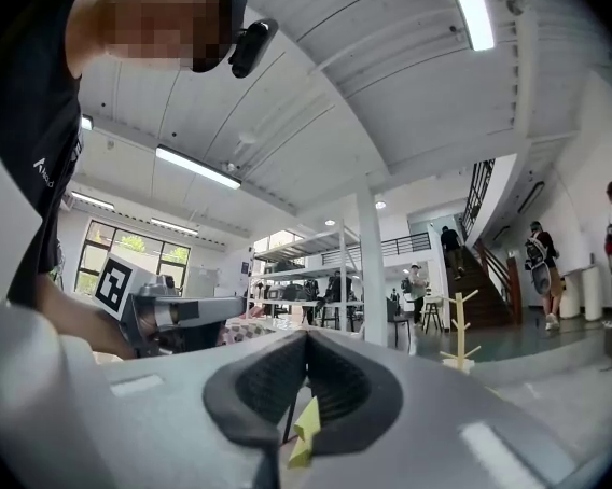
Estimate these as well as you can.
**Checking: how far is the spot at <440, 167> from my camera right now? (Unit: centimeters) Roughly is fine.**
That's 175 centimeters.

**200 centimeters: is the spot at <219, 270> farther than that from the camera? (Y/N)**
Y.

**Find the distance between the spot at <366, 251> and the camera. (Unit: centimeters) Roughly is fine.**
217 centimeters.

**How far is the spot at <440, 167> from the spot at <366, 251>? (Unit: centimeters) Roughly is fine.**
Approximately 160 centimeters.

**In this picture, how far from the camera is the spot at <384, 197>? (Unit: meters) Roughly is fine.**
Around 7.57 meters.

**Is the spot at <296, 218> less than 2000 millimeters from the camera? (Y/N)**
N.

